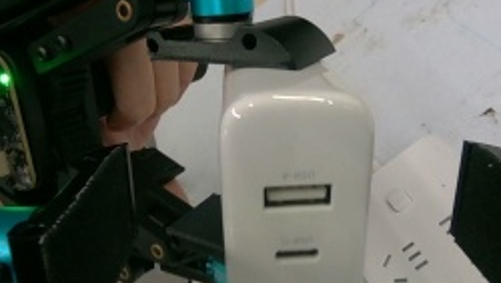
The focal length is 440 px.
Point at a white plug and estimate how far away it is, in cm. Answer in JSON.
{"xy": [297, 125], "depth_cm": 8.0}
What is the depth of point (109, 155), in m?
0.09
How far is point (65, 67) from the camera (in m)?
0.15
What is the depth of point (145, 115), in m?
0.18
